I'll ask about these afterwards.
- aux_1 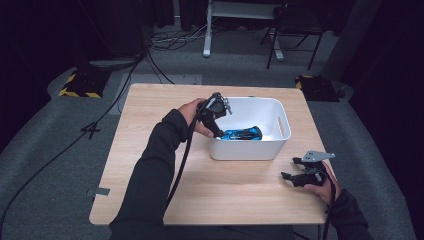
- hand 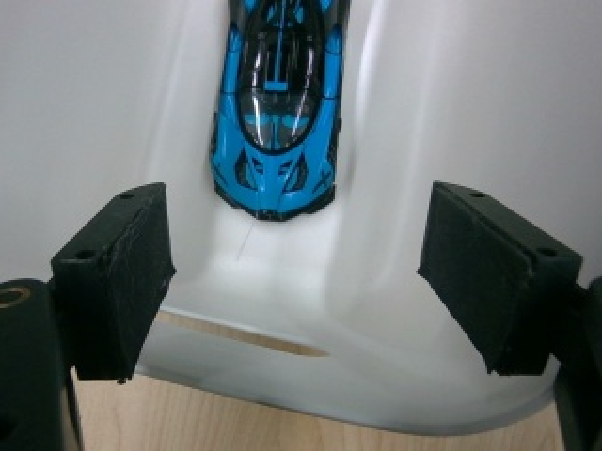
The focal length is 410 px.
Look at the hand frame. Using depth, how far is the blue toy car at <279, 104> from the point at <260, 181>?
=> Roughly 1.5 inches.
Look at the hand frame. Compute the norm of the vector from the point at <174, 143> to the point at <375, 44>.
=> Roughly 4.8 inches.
